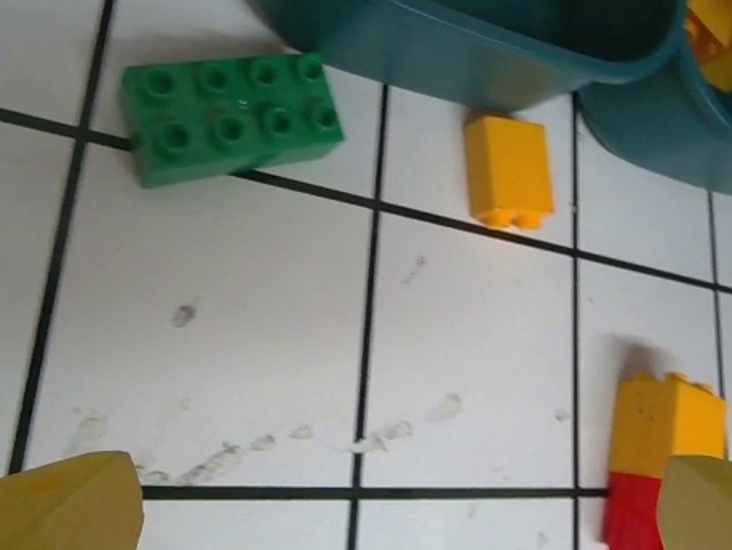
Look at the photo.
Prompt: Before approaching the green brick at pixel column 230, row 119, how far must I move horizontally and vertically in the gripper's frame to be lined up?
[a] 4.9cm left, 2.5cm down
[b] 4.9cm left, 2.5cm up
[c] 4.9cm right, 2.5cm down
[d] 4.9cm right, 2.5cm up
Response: b

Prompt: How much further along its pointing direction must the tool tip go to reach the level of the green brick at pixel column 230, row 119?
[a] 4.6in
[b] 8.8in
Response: a

